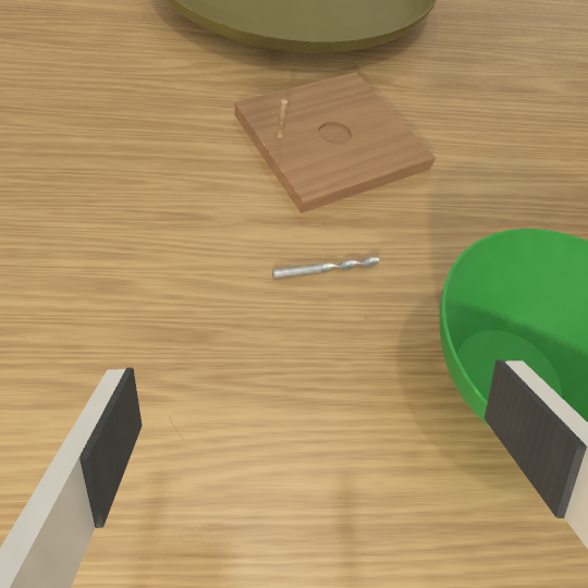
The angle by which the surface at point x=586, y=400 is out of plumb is 34°.
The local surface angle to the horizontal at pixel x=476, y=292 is 60°.
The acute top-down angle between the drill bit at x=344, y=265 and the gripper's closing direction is 10°.
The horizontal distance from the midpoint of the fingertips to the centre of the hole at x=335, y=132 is 23.2 cm.
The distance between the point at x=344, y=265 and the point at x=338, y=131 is 11.4 cm.
